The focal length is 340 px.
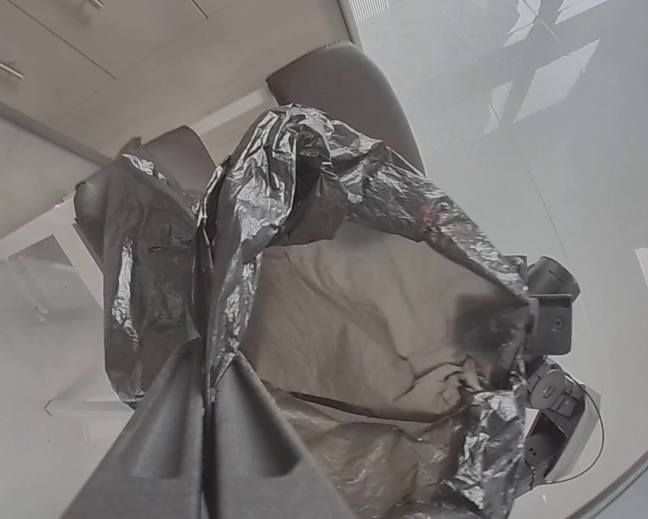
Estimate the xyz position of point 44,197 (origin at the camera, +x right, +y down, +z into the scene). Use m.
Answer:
(-0.653, -0.119, 0.610)

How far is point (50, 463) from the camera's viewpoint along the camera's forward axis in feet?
1.67

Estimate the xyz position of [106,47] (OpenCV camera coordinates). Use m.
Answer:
(-0.360, -0.361, 0.421)

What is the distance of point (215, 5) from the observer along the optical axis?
0.44 m

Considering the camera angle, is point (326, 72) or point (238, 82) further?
point (238, 82)

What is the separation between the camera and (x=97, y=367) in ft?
2.28

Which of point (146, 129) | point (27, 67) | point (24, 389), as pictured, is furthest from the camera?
point (146, 129)

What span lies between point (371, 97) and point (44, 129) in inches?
29.71

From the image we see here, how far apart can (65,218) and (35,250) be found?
1.468 ft

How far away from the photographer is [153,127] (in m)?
0.69

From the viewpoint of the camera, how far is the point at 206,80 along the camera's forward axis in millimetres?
604

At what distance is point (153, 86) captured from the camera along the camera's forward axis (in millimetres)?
561

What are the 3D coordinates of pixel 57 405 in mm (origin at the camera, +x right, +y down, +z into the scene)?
(-492, 331, 535)

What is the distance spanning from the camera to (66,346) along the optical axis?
614 mm

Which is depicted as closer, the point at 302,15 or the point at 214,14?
the point at 214,14

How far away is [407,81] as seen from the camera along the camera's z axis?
120.4cm

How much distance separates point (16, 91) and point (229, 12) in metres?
0.46

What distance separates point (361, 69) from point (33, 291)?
2.631ft

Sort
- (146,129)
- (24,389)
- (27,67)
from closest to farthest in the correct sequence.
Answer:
(27,67)
(24,389)
(146,129)

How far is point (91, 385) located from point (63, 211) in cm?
56.8

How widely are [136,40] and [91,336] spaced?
0.68 metres

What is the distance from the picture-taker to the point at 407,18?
1196mm
